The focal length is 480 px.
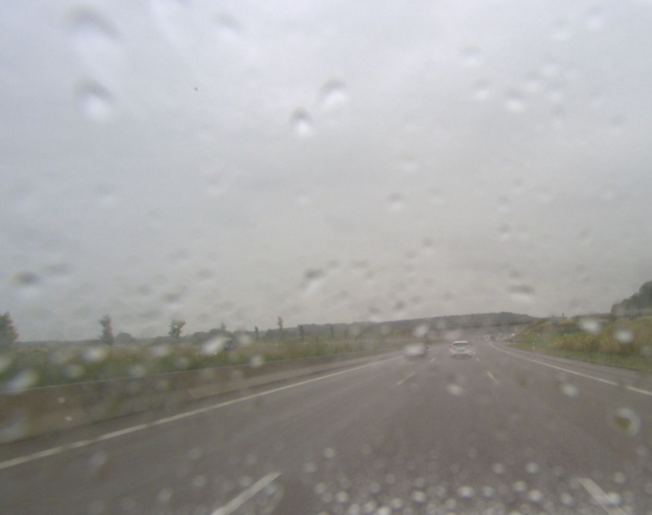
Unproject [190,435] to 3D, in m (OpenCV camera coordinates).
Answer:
(-2.15, 2.93, 8.45)

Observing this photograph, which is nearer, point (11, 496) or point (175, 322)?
point (11, 496)

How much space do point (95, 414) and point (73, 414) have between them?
1.82 feet

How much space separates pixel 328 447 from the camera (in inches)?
269

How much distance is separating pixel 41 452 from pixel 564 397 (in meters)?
10.4

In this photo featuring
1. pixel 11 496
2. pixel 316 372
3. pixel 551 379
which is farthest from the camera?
pixel 316 372

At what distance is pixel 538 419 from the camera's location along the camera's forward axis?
7994 millimetres

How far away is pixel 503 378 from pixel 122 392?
1246cm

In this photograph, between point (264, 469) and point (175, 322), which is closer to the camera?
point (264, 469)

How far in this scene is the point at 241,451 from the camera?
707 cm

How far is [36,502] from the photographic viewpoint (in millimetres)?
5288

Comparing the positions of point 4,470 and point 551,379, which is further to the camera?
point 551,379

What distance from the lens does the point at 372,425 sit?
325 inches

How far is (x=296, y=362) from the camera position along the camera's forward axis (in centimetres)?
2211

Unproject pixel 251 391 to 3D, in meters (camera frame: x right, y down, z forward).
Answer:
(-2.23, 4.21, 15.95)

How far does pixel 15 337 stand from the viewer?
4150cm

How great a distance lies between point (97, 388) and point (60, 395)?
941 mm

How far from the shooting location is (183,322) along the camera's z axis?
198 ft

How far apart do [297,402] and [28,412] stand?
5.27 metres

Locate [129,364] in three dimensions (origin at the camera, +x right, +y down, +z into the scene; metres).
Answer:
(-4.39, 2.56, 12.59)

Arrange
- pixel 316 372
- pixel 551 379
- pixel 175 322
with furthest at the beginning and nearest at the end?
pixel 175 322 → pixel 316 372 → pixel 551 379

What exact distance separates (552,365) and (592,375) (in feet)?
24.8

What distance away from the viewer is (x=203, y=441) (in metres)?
7.96
